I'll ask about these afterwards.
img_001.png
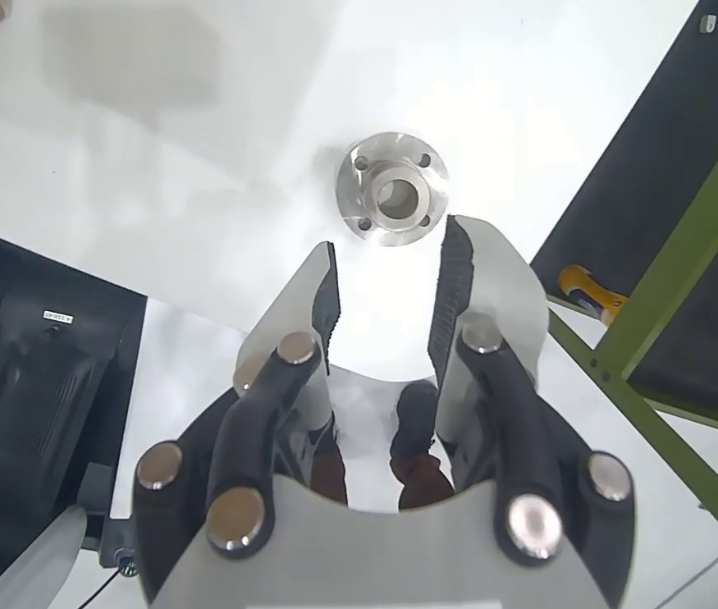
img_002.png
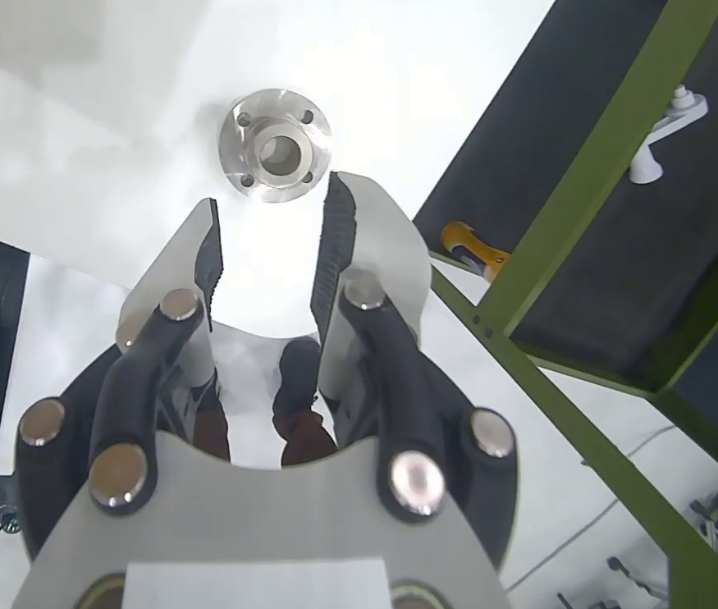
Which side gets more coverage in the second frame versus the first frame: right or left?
right
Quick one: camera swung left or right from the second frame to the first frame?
left
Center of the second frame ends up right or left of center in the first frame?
right
